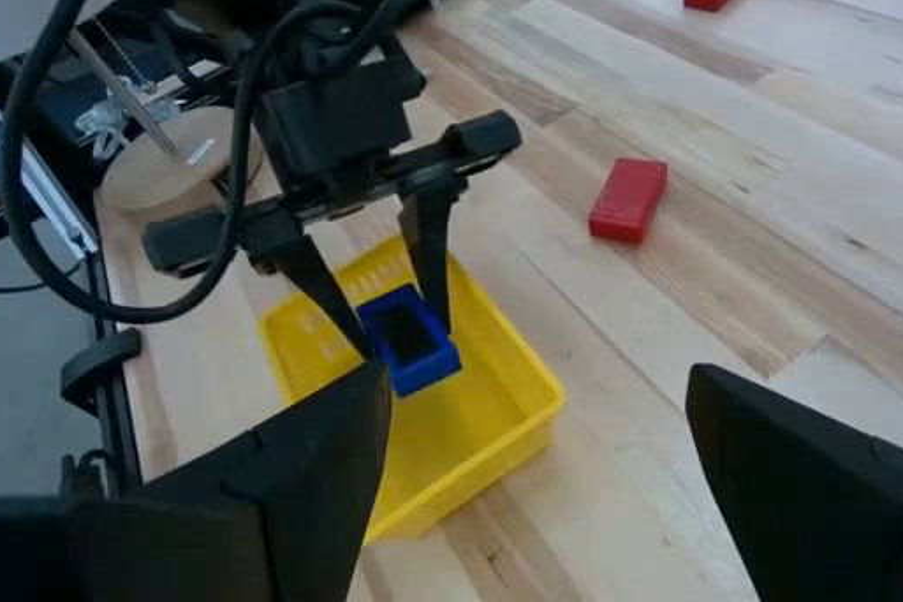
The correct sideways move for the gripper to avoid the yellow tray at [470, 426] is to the right.
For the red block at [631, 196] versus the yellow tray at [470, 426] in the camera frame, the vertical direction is up.
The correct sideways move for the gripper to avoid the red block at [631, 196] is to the left.
